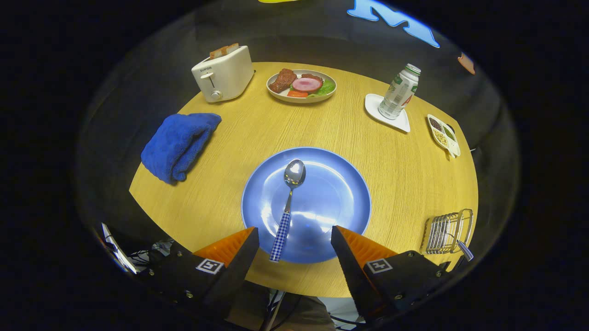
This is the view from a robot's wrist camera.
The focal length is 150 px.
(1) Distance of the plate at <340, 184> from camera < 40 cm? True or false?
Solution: True.
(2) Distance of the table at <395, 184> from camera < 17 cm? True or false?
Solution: False.
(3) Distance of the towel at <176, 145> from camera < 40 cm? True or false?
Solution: True.
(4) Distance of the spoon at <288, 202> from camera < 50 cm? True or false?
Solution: True.
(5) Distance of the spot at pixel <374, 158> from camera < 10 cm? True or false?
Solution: False.
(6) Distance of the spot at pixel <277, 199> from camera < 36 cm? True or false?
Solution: True.
